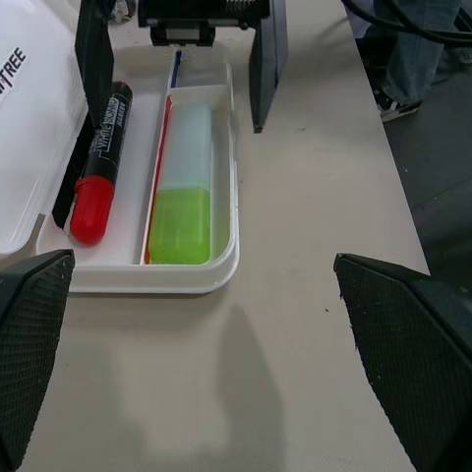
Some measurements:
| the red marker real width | 0.6 inches. |
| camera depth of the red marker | 7.2 inches. |
